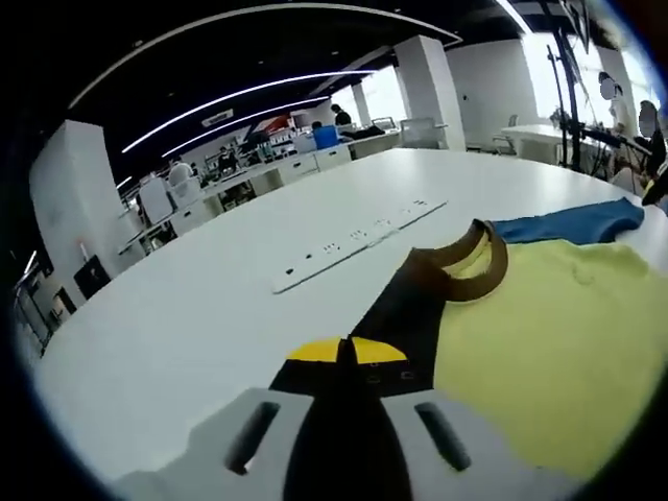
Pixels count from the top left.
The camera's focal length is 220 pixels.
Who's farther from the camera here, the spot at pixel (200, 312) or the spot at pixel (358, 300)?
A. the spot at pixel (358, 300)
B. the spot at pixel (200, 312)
B
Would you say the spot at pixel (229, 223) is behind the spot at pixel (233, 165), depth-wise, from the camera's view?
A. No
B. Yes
A
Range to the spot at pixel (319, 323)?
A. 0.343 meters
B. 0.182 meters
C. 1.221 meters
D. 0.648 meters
B
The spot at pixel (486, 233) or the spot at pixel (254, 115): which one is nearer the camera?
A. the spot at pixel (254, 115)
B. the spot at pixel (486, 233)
B
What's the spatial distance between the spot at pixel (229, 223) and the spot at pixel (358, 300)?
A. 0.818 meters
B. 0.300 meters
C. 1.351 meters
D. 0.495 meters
D
